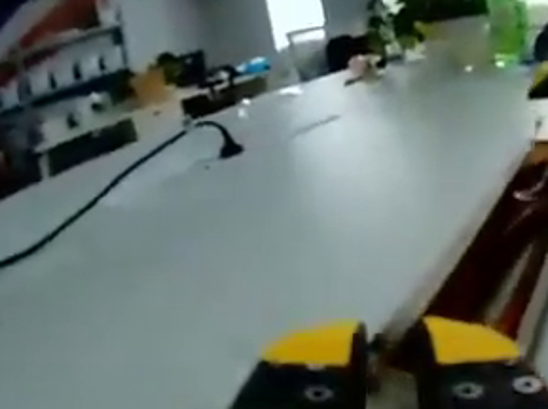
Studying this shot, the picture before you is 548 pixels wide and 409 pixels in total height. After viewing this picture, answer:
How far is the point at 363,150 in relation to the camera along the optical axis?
44.6 centimetres

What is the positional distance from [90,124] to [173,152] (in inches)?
93.56

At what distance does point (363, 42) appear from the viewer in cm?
160.0

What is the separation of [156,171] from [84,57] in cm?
450.7

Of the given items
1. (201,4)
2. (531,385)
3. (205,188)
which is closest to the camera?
(531,385)

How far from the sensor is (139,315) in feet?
0.82

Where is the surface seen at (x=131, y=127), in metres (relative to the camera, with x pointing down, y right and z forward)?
(-0.516, -1.084, 2.794)

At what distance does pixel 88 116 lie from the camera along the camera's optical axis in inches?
107.46

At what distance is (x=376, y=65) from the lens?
3.494 ft

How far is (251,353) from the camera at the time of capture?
0.19 meters

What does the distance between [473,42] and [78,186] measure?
93.2cm

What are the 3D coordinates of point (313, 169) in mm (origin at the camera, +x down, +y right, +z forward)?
(-38, 43, 427)

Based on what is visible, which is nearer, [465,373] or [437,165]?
[465,373]

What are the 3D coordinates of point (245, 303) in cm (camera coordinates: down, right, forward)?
(5.9, -1.9, 23.2)

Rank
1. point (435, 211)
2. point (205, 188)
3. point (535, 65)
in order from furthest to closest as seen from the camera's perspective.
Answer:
point (535, 65) > point (205, 188) > point (435, 211)

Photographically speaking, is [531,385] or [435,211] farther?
[435,211]

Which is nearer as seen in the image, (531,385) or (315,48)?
(531,385)

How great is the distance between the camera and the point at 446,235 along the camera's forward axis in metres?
0.23

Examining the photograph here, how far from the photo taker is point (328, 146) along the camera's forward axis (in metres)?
0.50

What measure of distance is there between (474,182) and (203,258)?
0.721 feet

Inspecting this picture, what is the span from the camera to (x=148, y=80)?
2791 millimetres

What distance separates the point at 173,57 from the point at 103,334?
3767mm

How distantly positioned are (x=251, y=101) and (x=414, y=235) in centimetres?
98.1
